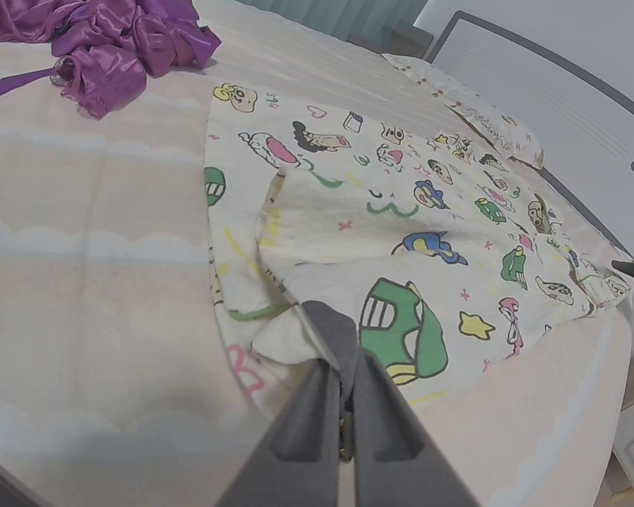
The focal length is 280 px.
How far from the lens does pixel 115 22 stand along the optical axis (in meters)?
0.175

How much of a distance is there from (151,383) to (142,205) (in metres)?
0.087

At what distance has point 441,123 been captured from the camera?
606 millimetres

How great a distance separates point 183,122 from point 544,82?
1364 mm

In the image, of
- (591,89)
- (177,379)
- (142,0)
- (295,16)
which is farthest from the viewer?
(295,16)

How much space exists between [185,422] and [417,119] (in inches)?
22.96

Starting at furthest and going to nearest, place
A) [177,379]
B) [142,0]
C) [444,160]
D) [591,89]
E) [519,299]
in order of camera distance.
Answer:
[591,89] > [444,160] > [142,0] > [519,299] > [177,379]

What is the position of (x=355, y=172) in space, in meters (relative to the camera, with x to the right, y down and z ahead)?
(0.033, -0.069, 0.238)

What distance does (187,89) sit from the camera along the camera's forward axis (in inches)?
8.75

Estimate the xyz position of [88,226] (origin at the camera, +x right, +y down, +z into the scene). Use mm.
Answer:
(-105, -9, 112)

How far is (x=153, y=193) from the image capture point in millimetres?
140

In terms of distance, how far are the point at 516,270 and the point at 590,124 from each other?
1095mm

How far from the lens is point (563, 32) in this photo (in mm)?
696

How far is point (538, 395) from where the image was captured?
14.5 cm

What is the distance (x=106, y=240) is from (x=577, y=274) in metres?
0.446

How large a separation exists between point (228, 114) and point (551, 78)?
1329 millimetres

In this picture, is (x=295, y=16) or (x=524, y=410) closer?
(x=524, y=410)

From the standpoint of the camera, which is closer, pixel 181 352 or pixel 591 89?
pixel 181 352

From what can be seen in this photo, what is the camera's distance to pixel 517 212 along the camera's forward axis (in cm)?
36.8

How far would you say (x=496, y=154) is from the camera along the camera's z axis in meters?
0.676

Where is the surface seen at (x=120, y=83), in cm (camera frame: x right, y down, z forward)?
(-15.6, -12.2, 17.0)

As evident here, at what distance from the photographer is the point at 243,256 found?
0.442 feet

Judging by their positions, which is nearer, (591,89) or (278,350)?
(278,350)
